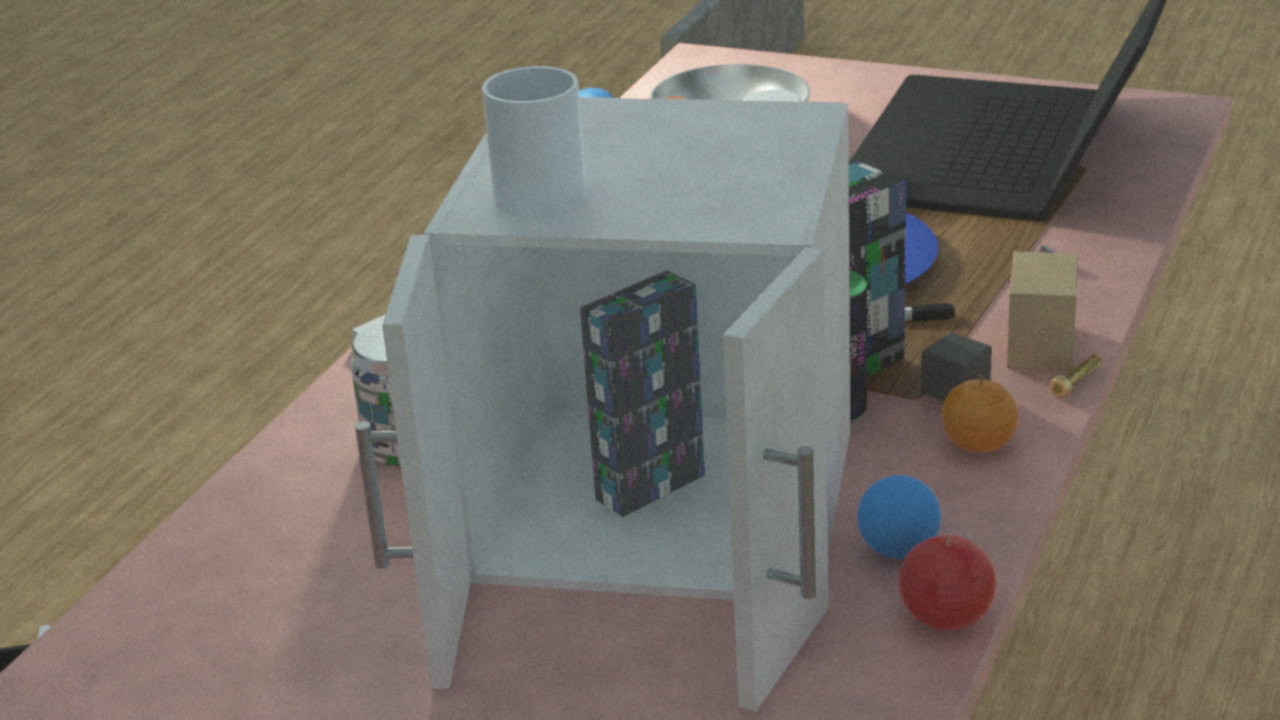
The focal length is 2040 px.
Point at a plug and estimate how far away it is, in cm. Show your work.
Position in the image: (930, 312)
Opposite edges: (905, 314), (954, 310)
Apparent size = √((954 - 905)² + (314 - 310)²) = 49 px
Actual size ≈ 4.8 cm
Depth = focal length · actual size / apparent size = 2040 · 4.8 / 49 = 199.8 cm
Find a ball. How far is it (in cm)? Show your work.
Position in the image: (898, 515)
Opposite edges: (863, 538), (931, 491)
Apparent size = √((931 - 863)² + (538 - 491)²) = 83 px
Actual size ≈ 6.5 cm
Depth = focal length · actual size / apparent size = 2040 · 6.5 / 83 = 159.8 cm
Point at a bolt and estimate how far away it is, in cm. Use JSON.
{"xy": [1073, 376], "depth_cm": 184.1}
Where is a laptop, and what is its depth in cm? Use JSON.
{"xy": [995, 136], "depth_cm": 230.8}
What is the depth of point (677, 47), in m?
2.649
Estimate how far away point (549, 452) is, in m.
1.788
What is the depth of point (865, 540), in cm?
162.2
